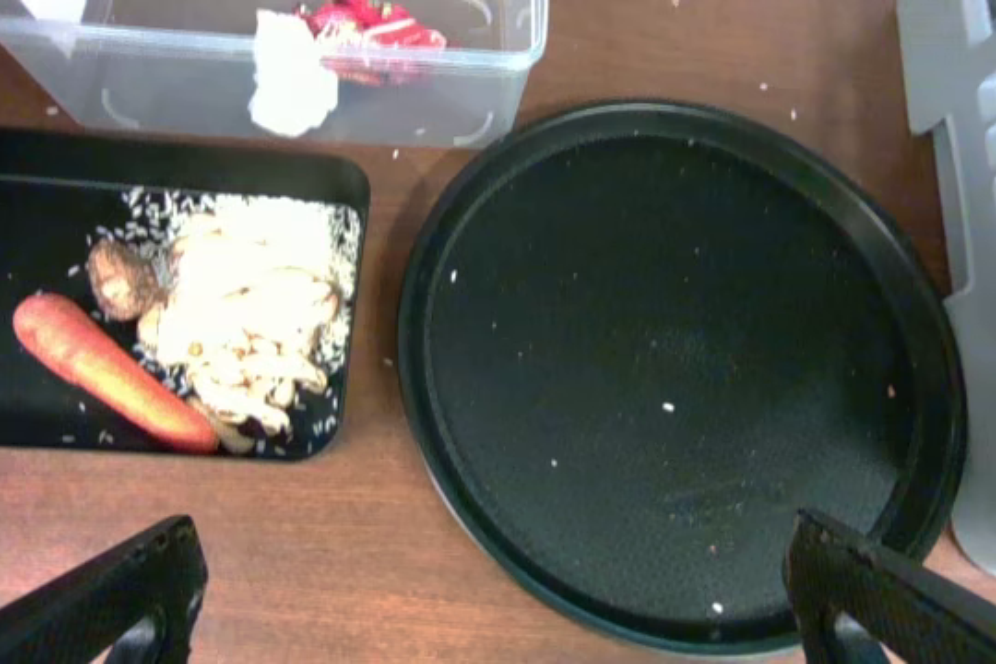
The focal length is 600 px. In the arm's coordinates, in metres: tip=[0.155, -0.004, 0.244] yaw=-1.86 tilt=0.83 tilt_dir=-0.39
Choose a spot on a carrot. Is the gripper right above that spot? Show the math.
Carrot: at (61, 334)
Where the gripper would land: (446, 558)
Gap right in the image ≈ -0.210 m
Gap up in the image ≈ 0.109 m
Image right, in the arm's axes = (cos(yaw), sin(yaw)) = (cos(-1.86), sin(-1.86)) = (-0.285, -0.958)
Image up, in the arm's axes = (-sin(yaw), cos(yaw)) = (0.958, -0.285)
Move = gap right · image right + gap up · image up = -0.210 · (-0.285, -0.958) + 0.109 · (0.958, -0.285) = (0.164, 0.170) m
Goal = tip + move = (0.155, -0.004) + (0.164, 0.170) = (0.319, 0.166) m
Length of the move = √(0.164² + 0.170²) = 0.236 m
Lined up (within 0.02 m)? 0.236 ≥ 0.02, so no
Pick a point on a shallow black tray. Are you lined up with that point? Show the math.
Shallow black tray: at (11, 190)
Where the gripper would land: (446, 558)
Gap right in the image ≈ -0.283 m
Gap up in the image ≈ 0.214 m
Image right, in the arm's axes = (cos(yaw), sin(yaw)) = (cos(-1.86), sin(-1.86)) = (-0.285, -0.958)
Image up, in the arm's axes = (-sin(yaw), cos(yaw)) = (0.958, -0.285)
Move = gap right · image right + gap up · image up = -0.283 · (-0.285, -0.958) + 0.214 · (0.958, -0.285) = (0.286, 0.210) m
Goal = tip + move = (0.155, -0.004) + (0.286, 0.210) = (0.441, 0.206) m
Length of the move = √(0.286² + 0.210²) = 0.355 m
Lined up (within 0.02 m)? 0.355 ≥ 0.02, so no
